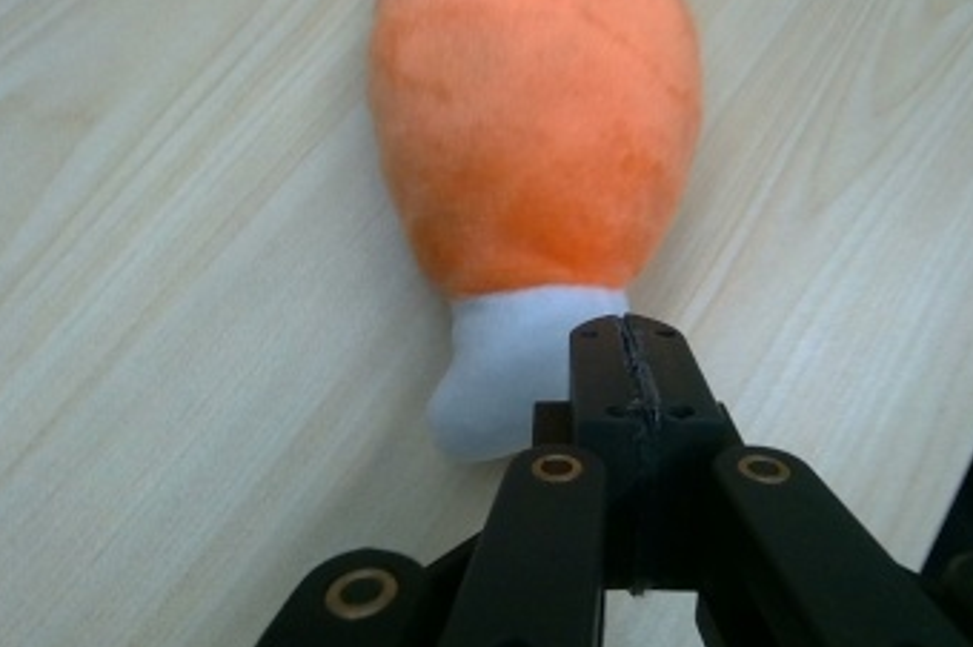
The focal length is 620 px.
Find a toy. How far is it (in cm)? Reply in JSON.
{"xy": [533, 81], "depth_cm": 12.2}
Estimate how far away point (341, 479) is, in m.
0.147
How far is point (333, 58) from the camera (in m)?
0.171
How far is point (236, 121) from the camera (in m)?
0.164
